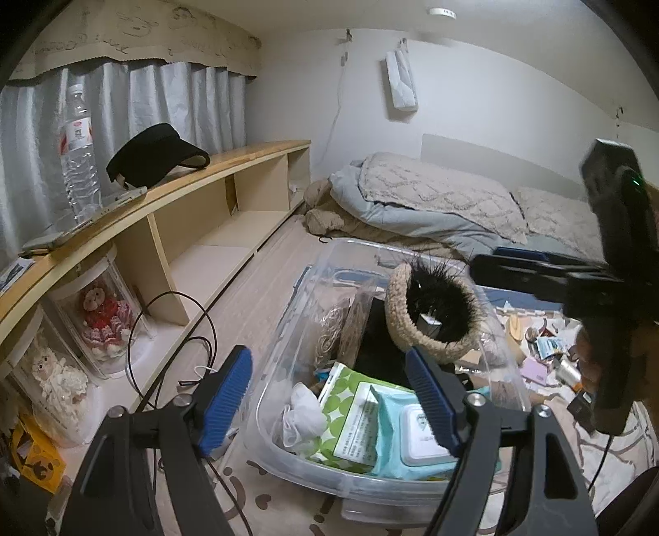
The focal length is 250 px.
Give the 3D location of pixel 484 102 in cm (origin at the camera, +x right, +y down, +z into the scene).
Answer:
(78.3, -89.1, 82.7)

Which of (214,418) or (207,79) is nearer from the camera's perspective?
(214,418)

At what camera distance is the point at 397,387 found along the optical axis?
0.839ft

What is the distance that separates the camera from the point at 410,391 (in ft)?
0.824

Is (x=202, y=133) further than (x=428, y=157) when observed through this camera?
No

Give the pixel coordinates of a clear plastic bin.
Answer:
(288, 325)

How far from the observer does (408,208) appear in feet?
2.675

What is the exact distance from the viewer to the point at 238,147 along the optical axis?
104.0 centimetres

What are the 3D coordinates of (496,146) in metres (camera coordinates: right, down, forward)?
(0.864, -0.692, 0.938)

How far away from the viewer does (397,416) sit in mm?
205

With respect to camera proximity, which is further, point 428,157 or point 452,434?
point 428,157

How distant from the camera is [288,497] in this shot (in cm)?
24.1

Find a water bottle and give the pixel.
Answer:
(78,152)

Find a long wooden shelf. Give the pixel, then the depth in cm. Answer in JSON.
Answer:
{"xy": [173, 193], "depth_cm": 37.5}

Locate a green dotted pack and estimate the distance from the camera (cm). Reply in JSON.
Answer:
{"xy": [346, 396], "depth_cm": 25.7}

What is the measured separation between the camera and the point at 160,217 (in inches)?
24.51

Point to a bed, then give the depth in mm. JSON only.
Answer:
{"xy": [453, 205], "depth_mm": 793}

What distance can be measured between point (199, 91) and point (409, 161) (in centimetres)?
89.8

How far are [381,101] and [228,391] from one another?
1302 millimetres

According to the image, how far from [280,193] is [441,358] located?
0.904 m

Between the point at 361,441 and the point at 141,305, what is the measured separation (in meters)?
0.519

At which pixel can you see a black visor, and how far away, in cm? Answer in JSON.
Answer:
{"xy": [156, 152], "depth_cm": 34.4}

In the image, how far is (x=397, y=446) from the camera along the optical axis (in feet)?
0.594
